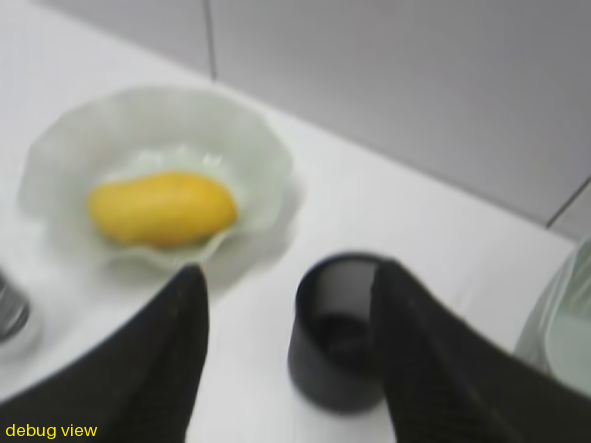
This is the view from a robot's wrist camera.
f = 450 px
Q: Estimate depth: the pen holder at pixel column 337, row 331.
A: 31.8 cm
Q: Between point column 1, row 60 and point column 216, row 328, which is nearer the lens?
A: Point column 216, row 328
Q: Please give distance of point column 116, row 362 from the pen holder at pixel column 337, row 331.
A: 25.8 cm
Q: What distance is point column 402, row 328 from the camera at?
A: 9.6 cm
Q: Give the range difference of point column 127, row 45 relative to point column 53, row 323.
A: 23.5 cm
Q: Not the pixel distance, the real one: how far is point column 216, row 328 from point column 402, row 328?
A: 25.6 cm
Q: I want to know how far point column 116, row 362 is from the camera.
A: 7.5 cm
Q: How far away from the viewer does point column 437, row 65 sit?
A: 38.5 cm
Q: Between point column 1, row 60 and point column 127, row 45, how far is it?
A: 13.9 cm
